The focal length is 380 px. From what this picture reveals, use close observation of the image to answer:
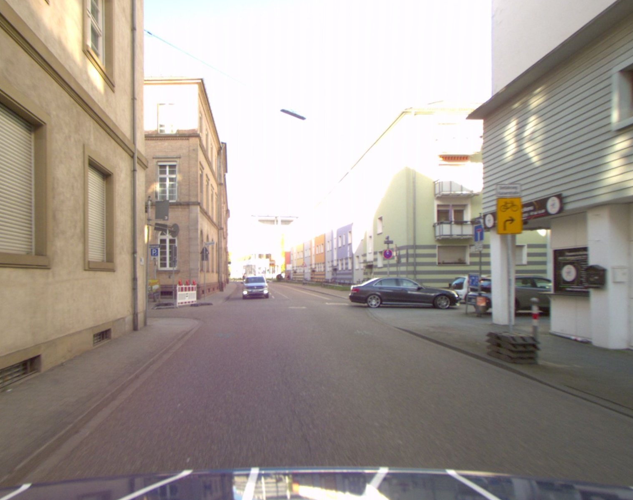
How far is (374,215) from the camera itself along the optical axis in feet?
110

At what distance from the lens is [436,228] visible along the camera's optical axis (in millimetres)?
26826

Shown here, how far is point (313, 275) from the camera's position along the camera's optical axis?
2519 inches

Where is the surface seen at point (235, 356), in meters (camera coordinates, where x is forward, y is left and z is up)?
(7.43, 1.69, -2.17)

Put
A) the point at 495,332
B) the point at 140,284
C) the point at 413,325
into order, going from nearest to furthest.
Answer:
the point at 140,284, the point at 495,332, the point at 413,325

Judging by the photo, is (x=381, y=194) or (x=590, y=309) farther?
(x=381, y=194)

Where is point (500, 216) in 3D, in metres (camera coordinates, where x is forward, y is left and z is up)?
(7.05, -2.98, 0.52)

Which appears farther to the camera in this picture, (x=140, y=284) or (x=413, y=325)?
(x=413, y=325)

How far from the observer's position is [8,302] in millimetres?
4380

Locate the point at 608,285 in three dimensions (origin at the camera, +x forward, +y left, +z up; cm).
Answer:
(863, -568, -77)

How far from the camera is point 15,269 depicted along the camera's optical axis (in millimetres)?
4490

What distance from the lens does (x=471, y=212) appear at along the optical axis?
2746 cm

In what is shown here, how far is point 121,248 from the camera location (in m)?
8.76

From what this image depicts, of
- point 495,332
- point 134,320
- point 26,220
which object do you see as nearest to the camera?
point 26,220

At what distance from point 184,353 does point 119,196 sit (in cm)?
416

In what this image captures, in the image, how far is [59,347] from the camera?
5561 mm

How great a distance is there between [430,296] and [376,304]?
225 centimetres

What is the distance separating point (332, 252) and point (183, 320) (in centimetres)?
3831

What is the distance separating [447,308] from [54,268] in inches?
667

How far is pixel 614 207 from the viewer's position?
8.47 meters

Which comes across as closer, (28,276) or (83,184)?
(28,276)

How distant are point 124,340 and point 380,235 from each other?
25411 millimetres

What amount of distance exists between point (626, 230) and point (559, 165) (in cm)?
196
